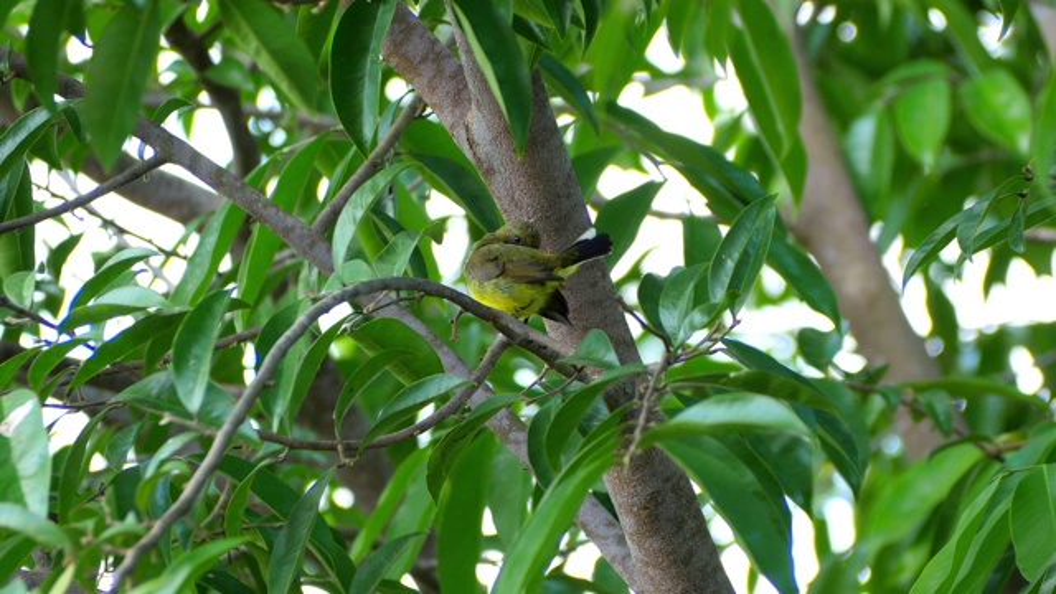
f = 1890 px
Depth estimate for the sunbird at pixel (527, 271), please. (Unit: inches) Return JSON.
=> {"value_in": 40.3}
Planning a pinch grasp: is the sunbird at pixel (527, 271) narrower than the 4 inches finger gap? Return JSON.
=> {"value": true}
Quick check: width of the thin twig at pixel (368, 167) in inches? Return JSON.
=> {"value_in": 0.3}
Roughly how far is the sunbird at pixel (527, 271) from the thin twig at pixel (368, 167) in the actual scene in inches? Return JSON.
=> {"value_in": 5.5}
